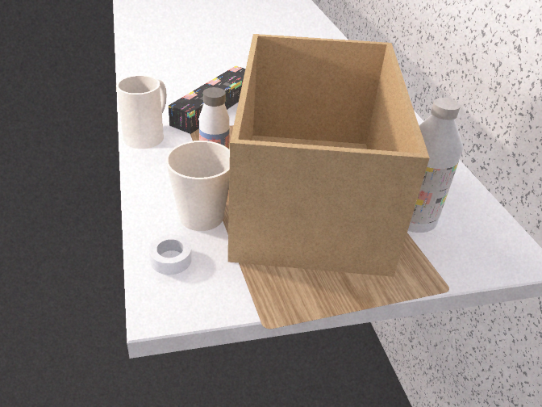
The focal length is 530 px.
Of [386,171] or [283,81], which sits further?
[283,81]

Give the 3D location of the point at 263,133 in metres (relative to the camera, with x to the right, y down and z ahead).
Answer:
(-0.013, -0.114, 0.863)

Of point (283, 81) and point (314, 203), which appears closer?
point (314, 203)

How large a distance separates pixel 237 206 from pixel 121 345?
1.18 m

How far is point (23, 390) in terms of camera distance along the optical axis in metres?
1.46

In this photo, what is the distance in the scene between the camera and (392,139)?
67.5 cm

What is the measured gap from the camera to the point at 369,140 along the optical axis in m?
0.84

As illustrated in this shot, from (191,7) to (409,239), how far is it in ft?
3.06

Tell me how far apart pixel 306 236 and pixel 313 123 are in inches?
11.55

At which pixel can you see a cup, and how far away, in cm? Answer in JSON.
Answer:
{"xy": [199, 193], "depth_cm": 62.9}

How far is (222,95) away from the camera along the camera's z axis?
0.70 metres

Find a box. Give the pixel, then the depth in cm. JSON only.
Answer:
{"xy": [193, 102], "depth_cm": 86.8}

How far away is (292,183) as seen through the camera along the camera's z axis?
56.1 cm

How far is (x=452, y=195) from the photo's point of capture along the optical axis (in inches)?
30.52

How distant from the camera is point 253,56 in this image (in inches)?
27.79

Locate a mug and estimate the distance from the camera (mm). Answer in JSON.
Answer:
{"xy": [141, 110], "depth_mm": 780}

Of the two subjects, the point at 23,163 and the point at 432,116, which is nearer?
the point at 432,116

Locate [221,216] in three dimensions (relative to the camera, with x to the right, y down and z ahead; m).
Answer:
(-0.064, 0.016, 0.682)

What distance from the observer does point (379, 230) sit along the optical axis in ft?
1.95

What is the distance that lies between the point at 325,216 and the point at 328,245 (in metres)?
0.04
